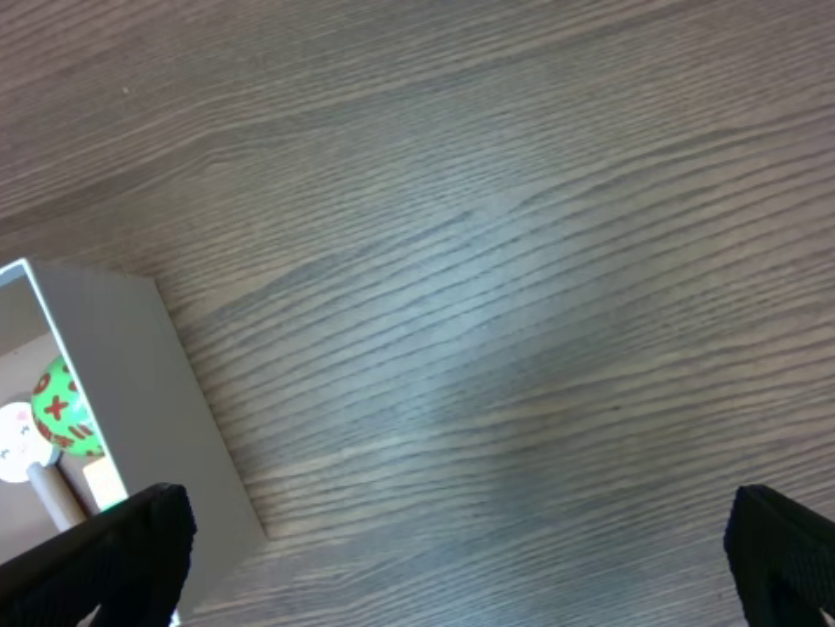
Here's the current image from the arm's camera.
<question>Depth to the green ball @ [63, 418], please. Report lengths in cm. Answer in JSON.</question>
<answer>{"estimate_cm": 29.8}</answer>
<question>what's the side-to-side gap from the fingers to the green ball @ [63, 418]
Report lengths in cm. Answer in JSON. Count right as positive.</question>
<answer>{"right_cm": -20.8}</answer>
